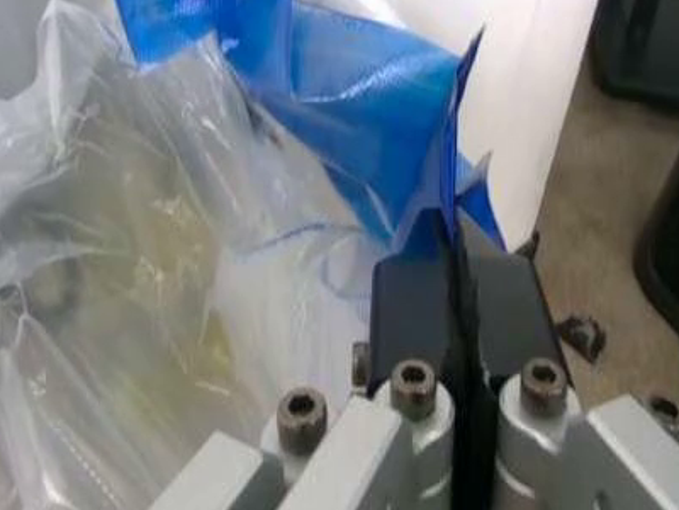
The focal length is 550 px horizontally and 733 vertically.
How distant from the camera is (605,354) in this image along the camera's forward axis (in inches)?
29.83

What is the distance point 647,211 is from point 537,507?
3.204ft

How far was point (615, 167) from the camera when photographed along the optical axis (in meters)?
0.977

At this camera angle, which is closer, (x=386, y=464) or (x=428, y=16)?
(x=386, y=464)

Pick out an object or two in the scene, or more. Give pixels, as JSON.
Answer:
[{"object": "garbage bag", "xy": [314, 84]}]

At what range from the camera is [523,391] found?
0.280 ft

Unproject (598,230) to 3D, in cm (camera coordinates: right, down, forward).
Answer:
(43.7, -3.1, 88.9)

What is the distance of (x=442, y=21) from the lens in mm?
439

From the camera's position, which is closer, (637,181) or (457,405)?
(457,405)

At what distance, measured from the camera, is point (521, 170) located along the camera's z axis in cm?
66.1

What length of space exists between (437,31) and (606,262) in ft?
1.835

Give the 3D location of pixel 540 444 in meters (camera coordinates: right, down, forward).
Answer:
(0.030, 0.021, 0.081)

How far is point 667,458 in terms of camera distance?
0.066m

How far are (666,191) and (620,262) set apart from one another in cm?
12.0

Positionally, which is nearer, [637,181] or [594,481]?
[594,481]

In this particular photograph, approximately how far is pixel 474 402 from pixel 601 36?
117.1 cm

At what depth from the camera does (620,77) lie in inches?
40.55

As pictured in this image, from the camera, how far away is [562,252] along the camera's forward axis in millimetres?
858
